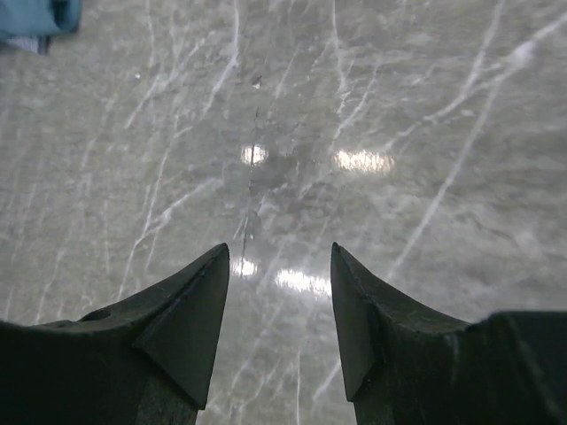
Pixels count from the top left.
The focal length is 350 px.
The spot at pixel (23, 347) appears at a camera distance of 4.1 centimeters.
Comparing the spot at pixel (195, 264) and the spot at pixel (106, 83), the smaller distance from the camera belongs to the spot at pixel (195, 264).
The spot at pixel (23, 347) and the spot at pixel (431, 166) are 29.8 centimeters apart.
The real-world distance between the spot at pixel (195, 264) and the spot at pixel (310, 138) is approximately 24.3 centimeters.
The depth at the spot at pixel (310, 138) is 33.8 centimeters.
Of the spot at pixel (314, 181) and the spot at pixel (431, 166), the more remote from the camera is the spot at pixel (314, 181).
The camera is separated from the spot at pixel (461, 25) by 27.9 centimeters.
